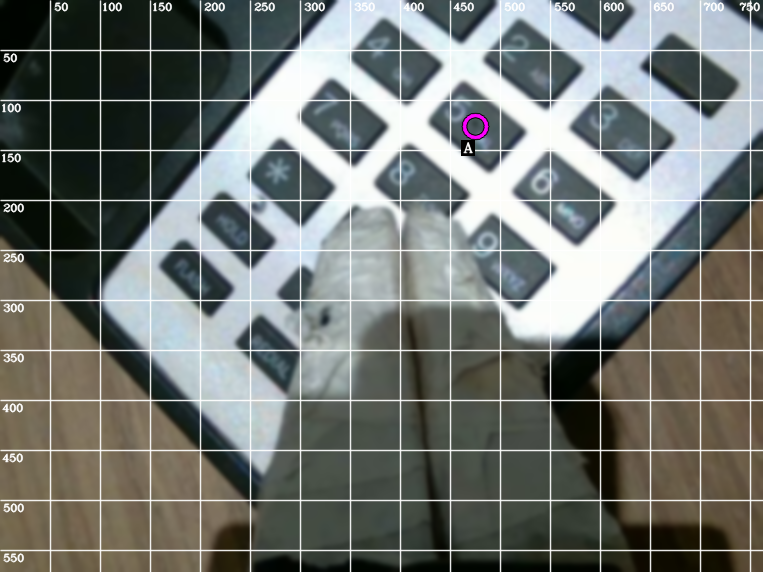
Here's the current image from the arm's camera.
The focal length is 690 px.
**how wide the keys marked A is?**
Roughly 0.4 inches.

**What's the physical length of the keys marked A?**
Roughly 0.6 inches.

